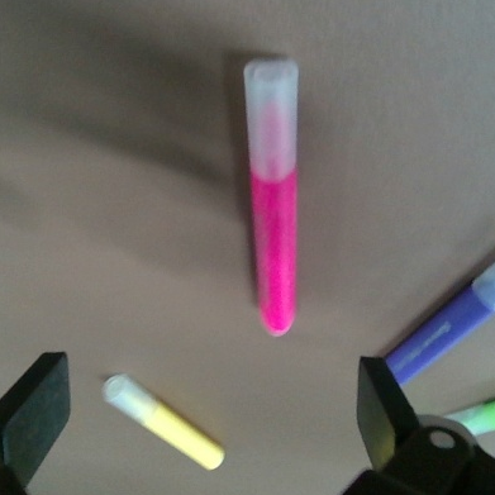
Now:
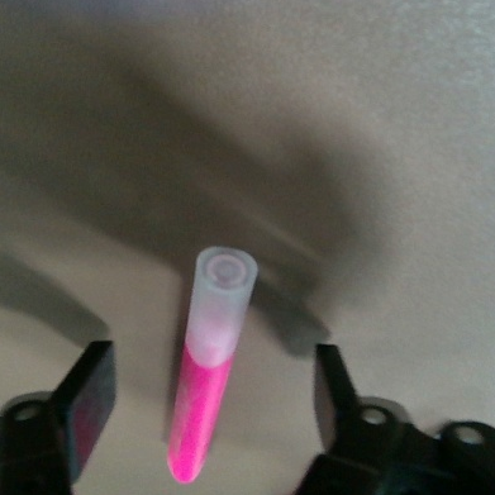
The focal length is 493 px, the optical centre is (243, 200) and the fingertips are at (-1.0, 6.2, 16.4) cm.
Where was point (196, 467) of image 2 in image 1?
[287, 314]
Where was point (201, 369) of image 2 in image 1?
[267, 186]
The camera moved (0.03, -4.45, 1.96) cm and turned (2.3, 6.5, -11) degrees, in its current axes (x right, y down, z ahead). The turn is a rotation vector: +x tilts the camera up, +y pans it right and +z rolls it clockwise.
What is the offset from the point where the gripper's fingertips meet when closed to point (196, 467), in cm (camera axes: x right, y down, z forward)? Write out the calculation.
In image 1: (287, 314)
Lens distortion: small
With the camera's turn undone = (287, 314) rotated by (-2.3, -6.5, 11) degrees = (207, 336)
Disparity in y = 336 − 467 = -131 px
Pixels from centre = 336 − 200 = 136 px
Depth = (focal length × move down − pixels from centre × move ahead) ÷ disparity = (493 × (-4.45) − 136 × 1.96) ÷ (-131) = (-2193.85 − 266.56) ÷ (-131) = -2460.41 ÷ (-131) = 18.8 cm
Right of the camera = (x − centre x) × depth ÷ focal length = (196 − 243) × 18.8 ÷ 493 = -1.8 cm
Down from the camera = (y − centre y) × depth ÷ focal length = (467 − 200) × 18.8 ÷ 493 = 10.2 cm
Offset = (right, down, depth) − fingertips = (-1.8, 10.2, 18.8) − (-1.0, 6.2, 16.4) = (-0.8, 4.0, 2.4) cm
Between the fingers? no
